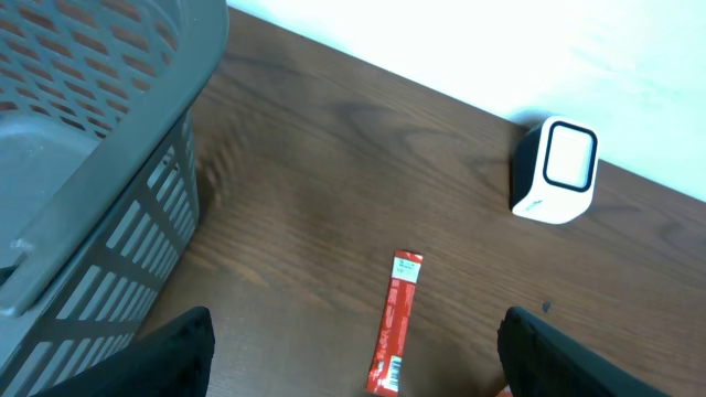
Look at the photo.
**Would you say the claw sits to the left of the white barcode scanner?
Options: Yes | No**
Yes

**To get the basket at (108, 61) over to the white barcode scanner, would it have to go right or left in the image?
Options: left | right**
right

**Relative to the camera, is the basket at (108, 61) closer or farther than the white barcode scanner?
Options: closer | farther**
closer

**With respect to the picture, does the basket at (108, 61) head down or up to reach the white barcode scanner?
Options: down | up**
down

